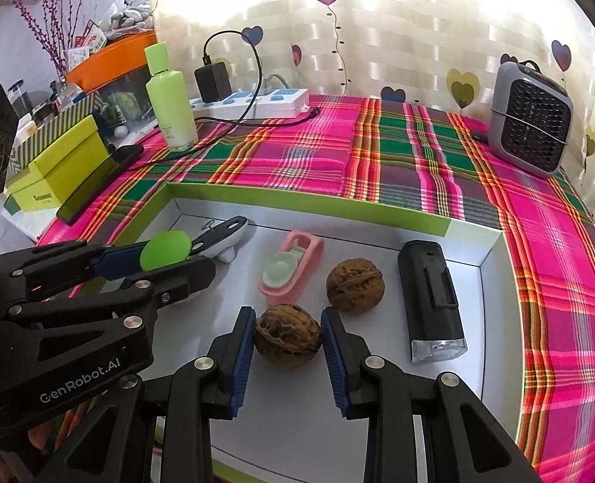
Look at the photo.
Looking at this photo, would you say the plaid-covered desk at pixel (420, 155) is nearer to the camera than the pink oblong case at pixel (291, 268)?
No.
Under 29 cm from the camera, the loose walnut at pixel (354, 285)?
Yes.
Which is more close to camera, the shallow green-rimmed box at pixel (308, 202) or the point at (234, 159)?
It's the shallow green-rimmed box at pixel (308, 202).
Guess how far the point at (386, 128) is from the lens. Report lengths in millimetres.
283 mm or so.
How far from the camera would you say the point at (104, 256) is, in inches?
Roughly 4.4 in from the viewpoint.
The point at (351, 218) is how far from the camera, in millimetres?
148 mm, roughly.
